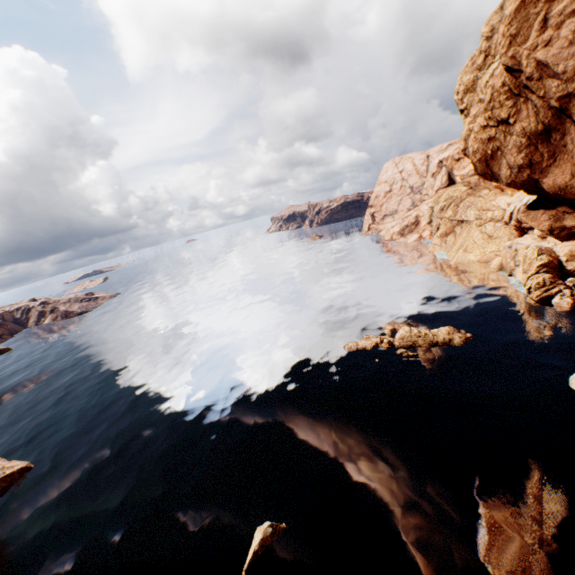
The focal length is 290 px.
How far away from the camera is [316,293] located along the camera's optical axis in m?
73.2

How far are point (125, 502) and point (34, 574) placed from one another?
7.65m

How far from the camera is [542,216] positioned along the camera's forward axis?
2027 cm

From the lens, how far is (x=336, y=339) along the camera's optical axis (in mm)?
49562

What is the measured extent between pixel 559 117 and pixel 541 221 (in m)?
7.29

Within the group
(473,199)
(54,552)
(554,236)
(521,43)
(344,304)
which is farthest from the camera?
(473,199)

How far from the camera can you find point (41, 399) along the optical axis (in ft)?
187

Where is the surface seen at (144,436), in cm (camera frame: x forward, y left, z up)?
(3875, 1931, -2004)

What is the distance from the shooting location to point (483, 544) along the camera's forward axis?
19422mm

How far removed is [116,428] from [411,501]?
131 ft

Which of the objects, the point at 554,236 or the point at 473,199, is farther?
the point at 473,199

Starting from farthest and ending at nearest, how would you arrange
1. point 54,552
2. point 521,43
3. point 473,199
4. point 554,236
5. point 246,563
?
point 473,199
point 54,552
point 246,563
point 554,236
point 521,43

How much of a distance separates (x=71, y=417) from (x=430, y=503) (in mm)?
53826

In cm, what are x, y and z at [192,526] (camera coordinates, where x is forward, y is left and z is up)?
(2567, 846, -2130)

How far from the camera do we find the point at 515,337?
125ft

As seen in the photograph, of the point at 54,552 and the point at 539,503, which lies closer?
the point at 539,503

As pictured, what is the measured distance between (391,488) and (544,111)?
93.7 ft

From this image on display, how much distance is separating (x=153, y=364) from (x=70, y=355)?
35.8 meters

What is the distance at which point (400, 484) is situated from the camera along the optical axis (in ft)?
80.2

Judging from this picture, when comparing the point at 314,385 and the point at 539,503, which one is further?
the point at 314,385

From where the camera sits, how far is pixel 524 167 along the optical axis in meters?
18.3

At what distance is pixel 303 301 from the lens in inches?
2768

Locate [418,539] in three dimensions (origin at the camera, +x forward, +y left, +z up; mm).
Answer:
(20609, -9371, -18065)
